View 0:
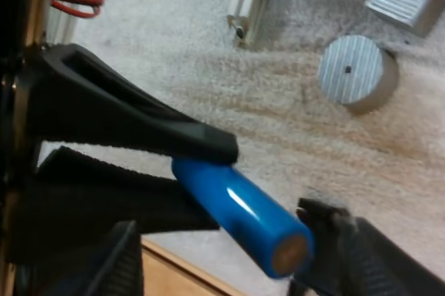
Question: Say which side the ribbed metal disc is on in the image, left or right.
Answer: right

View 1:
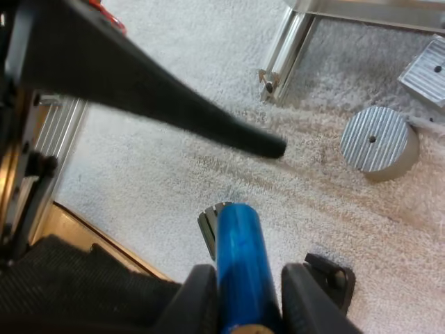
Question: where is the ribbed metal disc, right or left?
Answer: right

